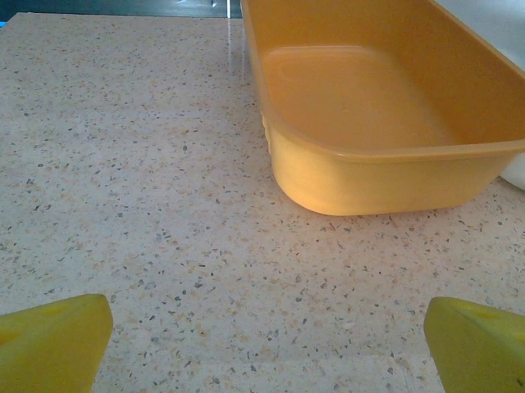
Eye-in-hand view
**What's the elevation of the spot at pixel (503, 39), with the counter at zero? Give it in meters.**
0.018 metres

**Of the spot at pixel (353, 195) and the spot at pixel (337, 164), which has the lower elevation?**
the spot at pixel (353, 195)

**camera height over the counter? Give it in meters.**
0.161 metres

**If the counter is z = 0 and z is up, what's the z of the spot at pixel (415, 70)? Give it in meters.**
0.026 metres

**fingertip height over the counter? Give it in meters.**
0.068 metres

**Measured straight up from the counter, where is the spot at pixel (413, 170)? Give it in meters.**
0.051 metres

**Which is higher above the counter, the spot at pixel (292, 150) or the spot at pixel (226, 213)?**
the spot at pixel (292, 150)

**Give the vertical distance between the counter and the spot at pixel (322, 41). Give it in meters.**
0.015 metres

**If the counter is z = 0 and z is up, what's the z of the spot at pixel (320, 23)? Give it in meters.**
0.032 metres

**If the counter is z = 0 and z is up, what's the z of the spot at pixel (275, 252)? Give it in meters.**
0.000 metres

